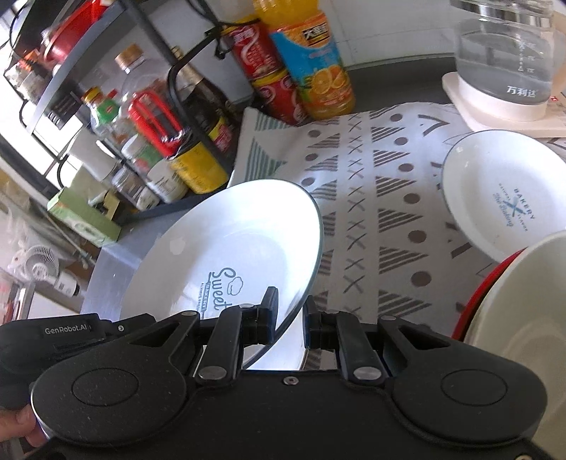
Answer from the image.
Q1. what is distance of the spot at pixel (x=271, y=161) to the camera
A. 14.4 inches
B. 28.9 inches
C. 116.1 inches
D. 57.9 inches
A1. A.

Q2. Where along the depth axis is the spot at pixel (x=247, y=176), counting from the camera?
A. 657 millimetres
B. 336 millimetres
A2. B.

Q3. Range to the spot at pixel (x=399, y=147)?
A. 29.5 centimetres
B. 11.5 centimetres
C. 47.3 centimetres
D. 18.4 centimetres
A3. A.

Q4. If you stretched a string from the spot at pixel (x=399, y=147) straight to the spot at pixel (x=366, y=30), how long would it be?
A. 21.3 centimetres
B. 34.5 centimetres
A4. A.

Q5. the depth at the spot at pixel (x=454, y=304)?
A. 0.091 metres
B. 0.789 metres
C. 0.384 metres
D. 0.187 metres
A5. D.

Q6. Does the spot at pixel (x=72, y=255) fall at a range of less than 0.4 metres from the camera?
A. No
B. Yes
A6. A.

